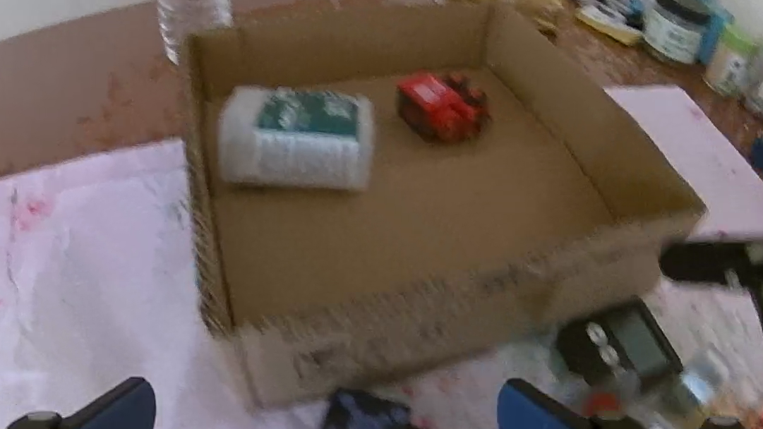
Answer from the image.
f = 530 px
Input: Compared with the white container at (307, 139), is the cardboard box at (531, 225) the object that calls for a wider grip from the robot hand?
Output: yes
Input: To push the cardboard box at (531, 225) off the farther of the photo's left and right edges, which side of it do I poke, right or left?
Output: right
